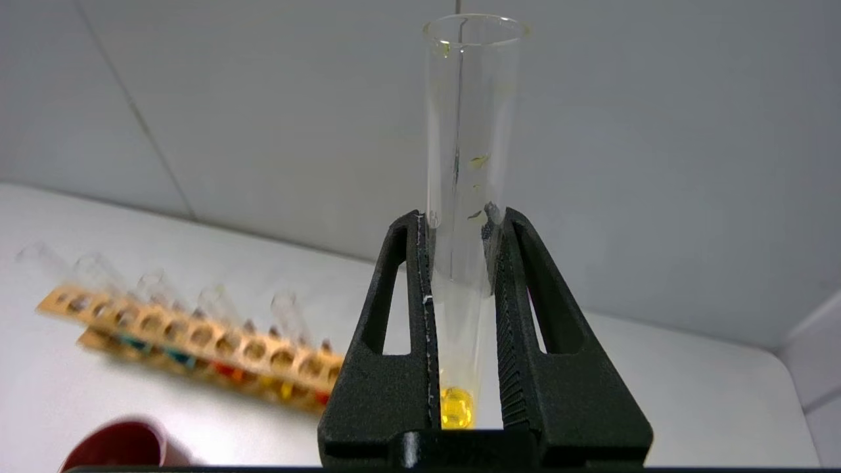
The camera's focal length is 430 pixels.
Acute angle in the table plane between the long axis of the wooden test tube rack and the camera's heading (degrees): 74
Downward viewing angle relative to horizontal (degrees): 46
